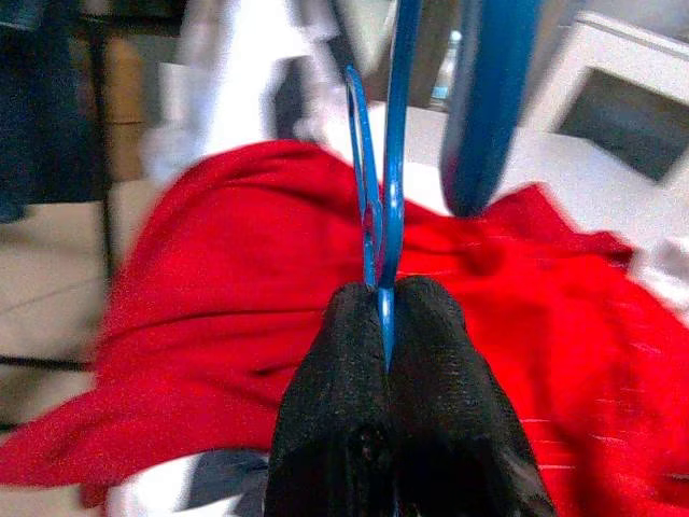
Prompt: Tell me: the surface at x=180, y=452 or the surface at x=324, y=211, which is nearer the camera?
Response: the surface at x=180, y=452

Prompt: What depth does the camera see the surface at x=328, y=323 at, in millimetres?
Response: 80mm

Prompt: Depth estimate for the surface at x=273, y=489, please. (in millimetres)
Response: 58mm

